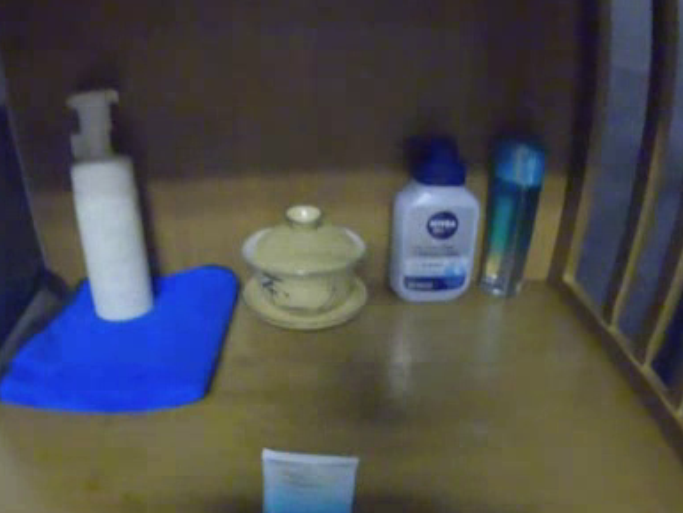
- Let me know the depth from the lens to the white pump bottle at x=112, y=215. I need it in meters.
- About 0.36m
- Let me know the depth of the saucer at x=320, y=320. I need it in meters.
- About 0.38m
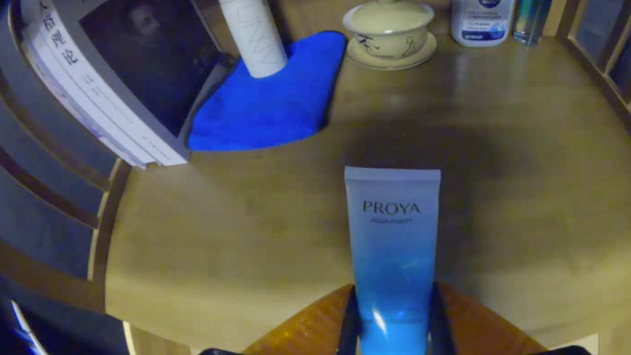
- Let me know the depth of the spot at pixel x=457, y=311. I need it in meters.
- About 0.10m
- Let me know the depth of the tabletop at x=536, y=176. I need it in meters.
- About 0.16m
